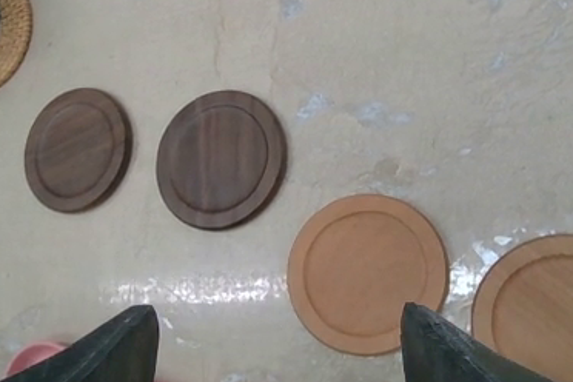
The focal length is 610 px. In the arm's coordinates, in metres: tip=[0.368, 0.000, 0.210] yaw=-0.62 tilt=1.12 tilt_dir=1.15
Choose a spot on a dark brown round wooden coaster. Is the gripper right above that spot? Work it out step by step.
Dark brown round wooden coaster: pixel (224, 147)
Going straight down, the gripper lands at: (415, 346)
Error right in the image ≈ -0.111 m
Error up in the image ≈ 0.123 m
Image right, in the arm's axes = (cos(yaw), sin(yaw)) = (cos(-0.62), sin(-0.62)) = (0.814, -0.581)
Image up, in the arm's axes = (-sin(yaw), cos(yaw)) = (0.581, 0.814)
Move = error right × image right + error up × image up = -0.111 × (0.814, -0.581) + 0.123 × (0.581, 0.814) = (-0.019, 0.165) m
Target = tip + move = (0.368, 0.000) + (-0.019, 0.165) = (0.349, 0.165) m
Distance to move = √((-0.019)² + 0.165²) = 0.166 m
Lined up (within 0.02 m)? 0.166 ≥ 0.02, so no
